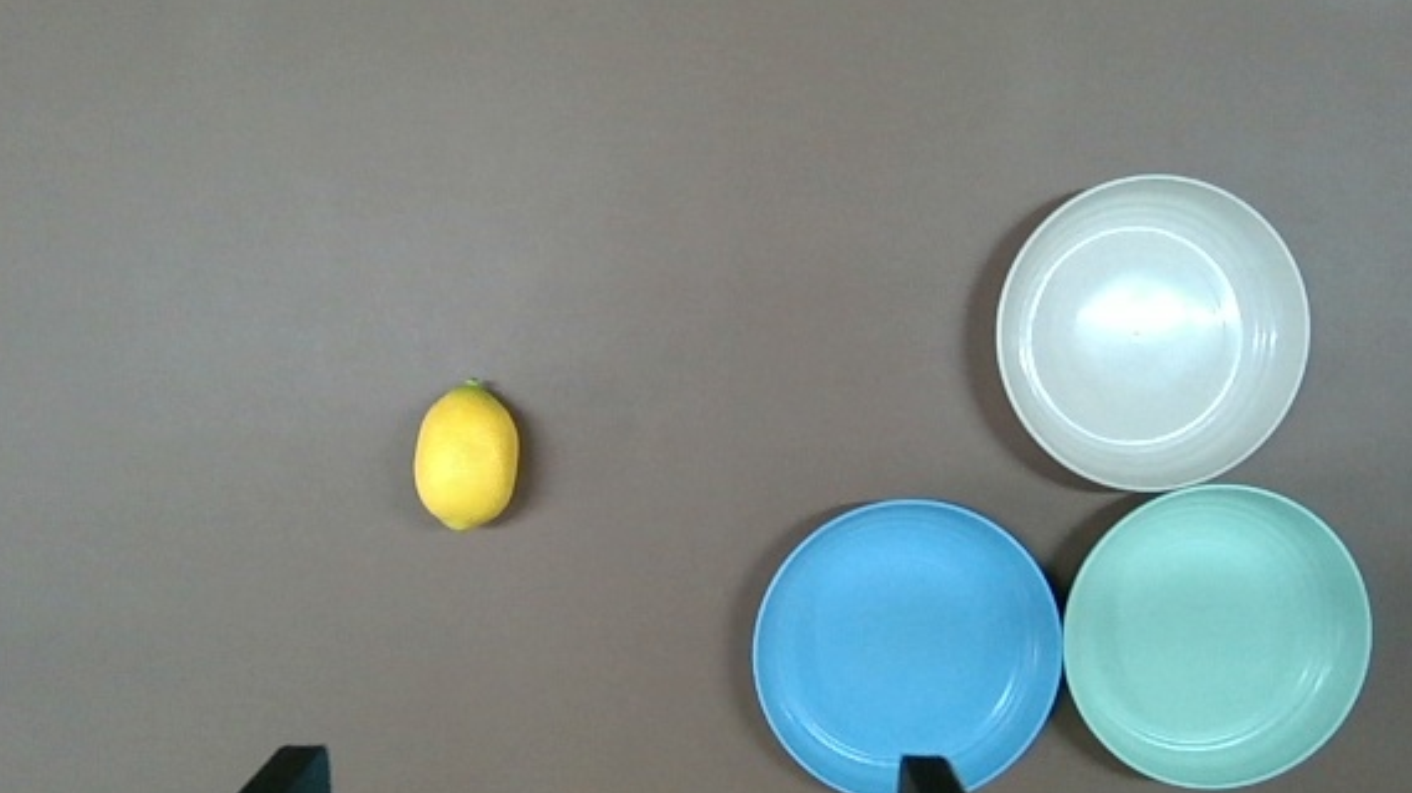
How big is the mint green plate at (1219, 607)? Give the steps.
Physical size: about 19.4 cm
Opposite edges: (1065, 636), (1370, 636)
Size in the image = 1370 - 1065 = 305 px
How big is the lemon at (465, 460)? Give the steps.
Physical size: about 9.1 cm
Opposite edges: (457, 530), (476, 382)
Size in the image = sqrt((476 - 457)^2 + (530 - 382)^2) = 149 px
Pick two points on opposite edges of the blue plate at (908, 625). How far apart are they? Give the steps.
Physical size: about 19.7 cm
Opposite edges: (754, 651), (1060, 651)
Size in the image = 1060 - 754 = 306 px
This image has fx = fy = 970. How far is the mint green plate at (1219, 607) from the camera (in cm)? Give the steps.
Depth = focal length * physical size / size in the image = 970 * 19.4 / 305 = 61.7 cm
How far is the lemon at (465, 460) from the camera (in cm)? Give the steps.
Depth = focal length * physical size / size in the image = 970 * 9.1 / 149 = 59.2 cm
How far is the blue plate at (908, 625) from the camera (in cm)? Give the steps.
Depth = focal length * physical size / size in the image = 970 * 19.7 / 306 = 62.4 cm
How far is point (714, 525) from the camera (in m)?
0.635
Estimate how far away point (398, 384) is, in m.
0.632
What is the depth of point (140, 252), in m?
0.628
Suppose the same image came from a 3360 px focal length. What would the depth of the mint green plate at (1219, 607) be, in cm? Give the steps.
Depth = focal length * physical size / size in the image = 3360 * 19.4 / 305 = 213.7 cm
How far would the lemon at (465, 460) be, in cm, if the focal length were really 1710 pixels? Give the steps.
Depth = focal length * physical size / size in the image = 1710 * 9.1 / 149 = 104.4 cm
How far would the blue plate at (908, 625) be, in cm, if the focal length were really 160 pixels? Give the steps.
Depth = focal length * physical size / size in the image = 160 * 19.7 / 306 = 10.3 cm
